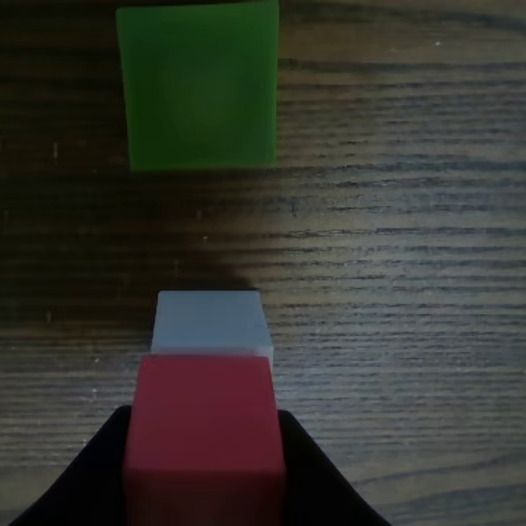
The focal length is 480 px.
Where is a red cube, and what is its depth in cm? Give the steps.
Position in the image: (202, 462)
Opposite edges: (127, 440), (281, 440)
Size in the image = 281 - 127 = 154 px
Physical size ≈ 2.5 cm
Depth = focal length * physical size / size in the image = 480 * 2.5 / 154 = 7.8 cm
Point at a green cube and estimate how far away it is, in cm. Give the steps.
Position in the image: (199, 50)
Opposite edges: (125, 91), (275, 83)
Size in the image = sqrt((275 - 125)^2 + (91 - 83)^2) = 150 px
Physical size ≈ 2.5 cm
Depth = focal length * physical size / size in the image = 480 * 2.5 / 150 = 8.0 cm
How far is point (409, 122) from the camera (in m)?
0.106
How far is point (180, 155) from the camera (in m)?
0.082
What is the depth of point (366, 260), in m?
0.120
